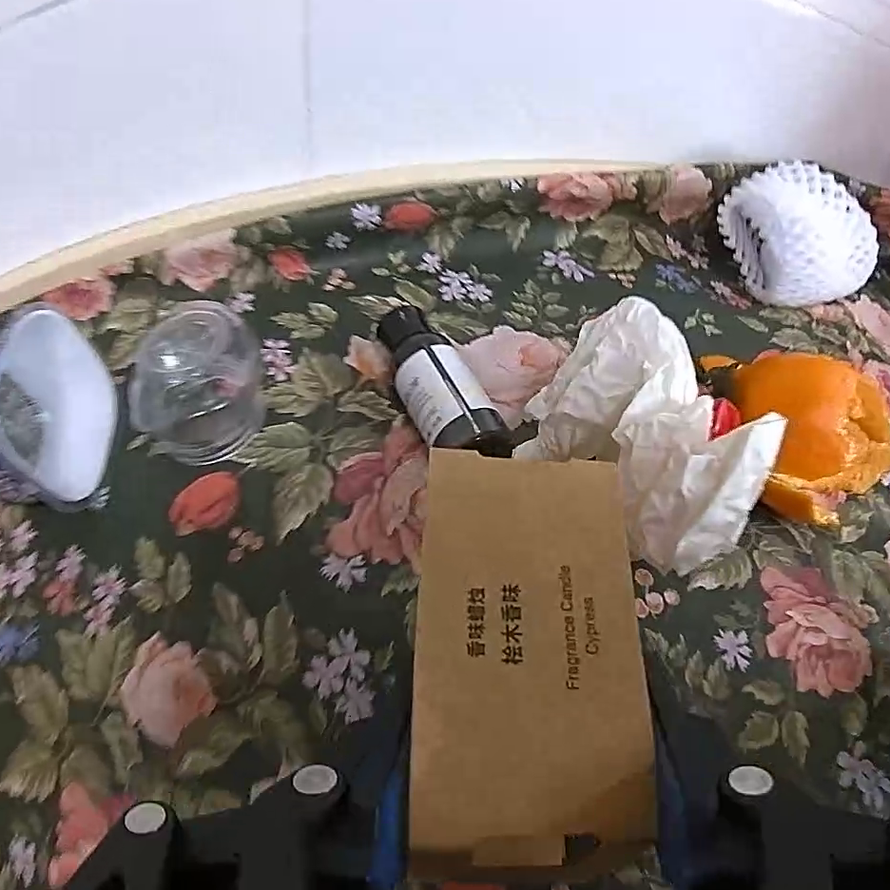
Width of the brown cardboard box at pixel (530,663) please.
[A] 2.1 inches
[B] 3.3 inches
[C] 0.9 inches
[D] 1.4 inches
D
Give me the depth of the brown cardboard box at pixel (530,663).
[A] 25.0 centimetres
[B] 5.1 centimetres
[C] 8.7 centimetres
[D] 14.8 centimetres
C
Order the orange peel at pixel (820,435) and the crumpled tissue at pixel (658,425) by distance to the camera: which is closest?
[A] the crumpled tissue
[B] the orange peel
A
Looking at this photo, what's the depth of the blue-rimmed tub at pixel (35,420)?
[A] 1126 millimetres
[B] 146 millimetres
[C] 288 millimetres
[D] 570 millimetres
B
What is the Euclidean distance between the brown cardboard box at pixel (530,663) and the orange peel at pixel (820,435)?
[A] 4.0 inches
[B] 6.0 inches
B
